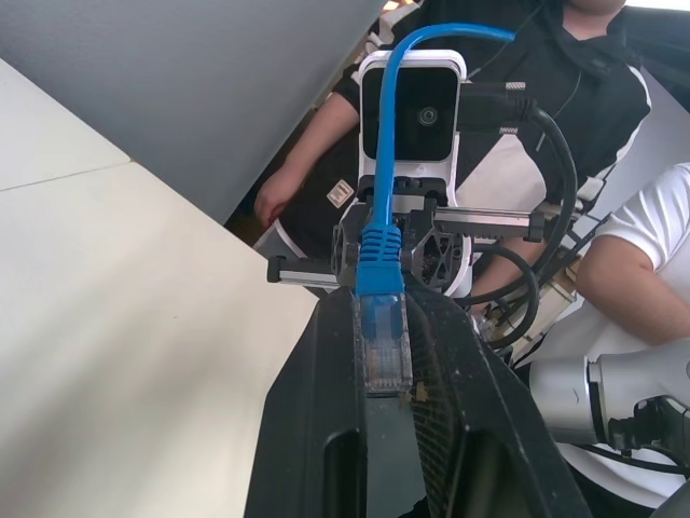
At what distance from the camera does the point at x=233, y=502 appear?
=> approx. 31.9 centimeters
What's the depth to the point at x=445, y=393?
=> approx. 6.4 centimeters
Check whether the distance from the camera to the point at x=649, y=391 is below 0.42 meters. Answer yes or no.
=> yes
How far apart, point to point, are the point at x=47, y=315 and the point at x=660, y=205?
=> approx. 88.6 centimeters
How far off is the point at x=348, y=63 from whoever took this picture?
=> approx. 85.2 centimeters
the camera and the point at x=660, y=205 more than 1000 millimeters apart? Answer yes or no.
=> no
